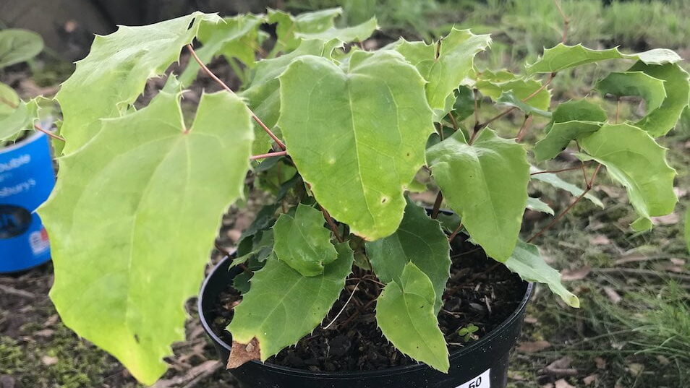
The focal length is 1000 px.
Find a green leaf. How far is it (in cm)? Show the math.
Location: (142, 224)
Edges: (97, 343), (203, 96)
Size in the image = √((203 - 97)² + (343 - 96)²) = 269 px
Actual size ≈ 11.0 cm
Depth = focal length × actual size / size in the image = 1000 × 11.0 / 269 = 40.9 cm
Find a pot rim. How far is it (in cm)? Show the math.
Location: (364, 372)
Edges: (208, 334), (512, 323)
Size in the image = √((512 - 208)² + (334 - 323)²) = 304 px
Actual size ≈ 15.4 cm
Depth = focal length × actual size / size in the image = 1000 × 15.4 / 304 = 50.7 cm
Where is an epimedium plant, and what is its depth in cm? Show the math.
Location: (322, 175)
Edges: (39, 211), (672, 125)
Size in the image = √((672 - 39)² + (211 - 125)²) = 639 px
Actual size ≈ 30.0 cm
Depth = focal length × actual size / size in the image = 1000 × 30.0 / 639 = 46.9 cm
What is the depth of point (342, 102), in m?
0.44
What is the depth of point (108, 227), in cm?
41.3
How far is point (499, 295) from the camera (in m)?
0.58
